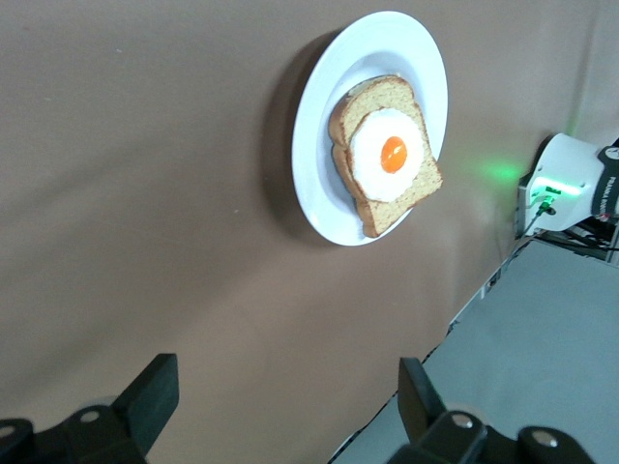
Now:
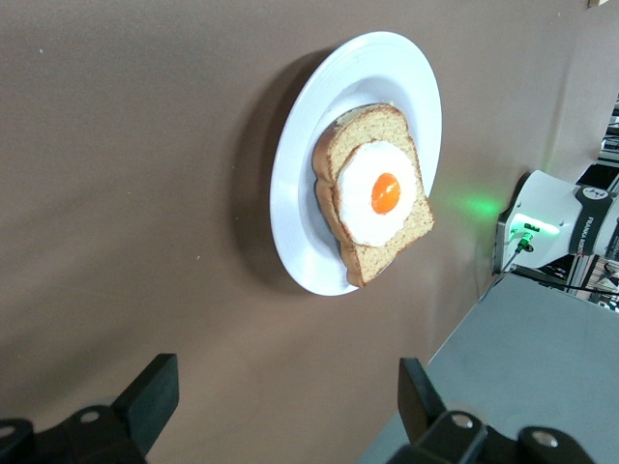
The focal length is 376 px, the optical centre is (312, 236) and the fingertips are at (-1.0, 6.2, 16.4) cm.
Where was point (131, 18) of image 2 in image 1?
[176, 17]
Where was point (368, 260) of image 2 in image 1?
[381, 214]
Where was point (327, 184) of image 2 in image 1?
[341, 147]
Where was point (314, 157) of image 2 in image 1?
[330, 125]
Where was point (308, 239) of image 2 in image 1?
[328, 197]
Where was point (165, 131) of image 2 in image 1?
[206, 107]
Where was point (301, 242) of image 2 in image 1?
[321, 199]
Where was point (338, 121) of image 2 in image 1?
[349, 92]
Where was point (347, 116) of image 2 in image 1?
[358, 88]
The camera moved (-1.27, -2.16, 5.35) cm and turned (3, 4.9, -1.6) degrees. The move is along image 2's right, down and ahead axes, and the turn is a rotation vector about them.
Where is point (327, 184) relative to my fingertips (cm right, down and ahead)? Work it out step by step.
In image 1: (341, 147)
Lens distortion: small
With the camera's turn undone = (341, 147) rotated by (-3, -4.9, 1.6) degrees = (311, 168)
Parallax in x = 311 − 327 = -16 px
Pixels from centre = 311 − 312 = -1 px
Depth = (focal length × move right − pixels from centre × move ahead) ÷ parallax = (376 × (-1.27) − (-1) × 5.35) ÷ (-16) = (-477.52 − (-5.35)) ÷ (-16) = -472.17 ÷ (-16) = 29.5 cm
Right of the camera = (x − centre x) × depth ÷ focal length = (327 − 312) × 29.5 ÷ 376 = 1.2 cm
Down from the camera = (y − centre y) × depth ÷ focal length = (184 − 236) × 29.5 ÷ 376 = -4.1 cm
Offset = (right, down, depth) − fingertips = (1.2, -4.1, 29.5) − (-1.0, 6.2, 16.4) = (2.2, -10.3, 13.1) cm
Between the fingers? no
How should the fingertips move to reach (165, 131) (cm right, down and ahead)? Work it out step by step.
In image 1: (206, 107)
Lens distortion: small
With the camera's turn undone = (206, 107) rotated by (-3, -4.9, 1.6) degrees = (176, 122)
Parallax in x = 176 − 165 = 11 px
Pixels from centre = 176 − 312 = -136 px
Depth = (focal length × move right − pixels from centre × move ahead) ÷ parallax = (376 × (-1.27) − (-136) × 5.35) ÷ 11 = (-477.52 − (-727.6)) ÷ 11 = 250.08 ÷ 11 = 22.7 cm
Right of the camera = (x − centre x) × depth ÷ focal length = (165 − 312) × 22.7 ÷ 376 = -8.9 cm
Down from the camera = (y − centre y) × depth ÷ focal length = (131 − 236) × 22.7 ÷ 376 = -6.3 cm
Offset = (right, down, depth) − fingertips = (-8.9, -6.3, 22.7) − (-1.0, 6.2, 16.4) = (-7.9, -12.5, 6.3) cm
Between the fingers? no
